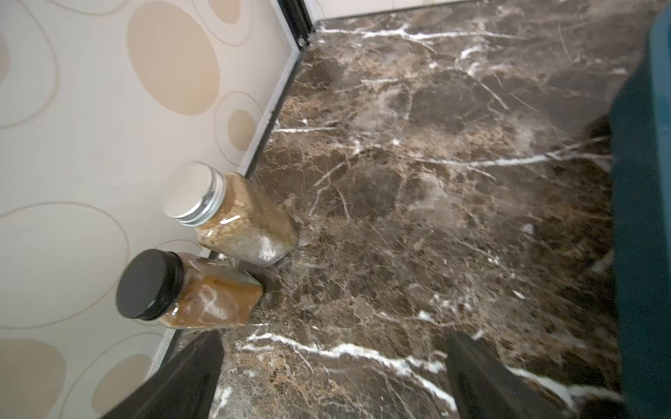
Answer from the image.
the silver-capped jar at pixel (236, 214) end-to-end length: 4.7 inches
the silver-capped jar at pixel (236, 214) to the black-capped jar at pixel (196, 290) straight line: 2.3 inches
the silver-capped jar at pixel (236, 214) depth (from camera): 6.8 inches
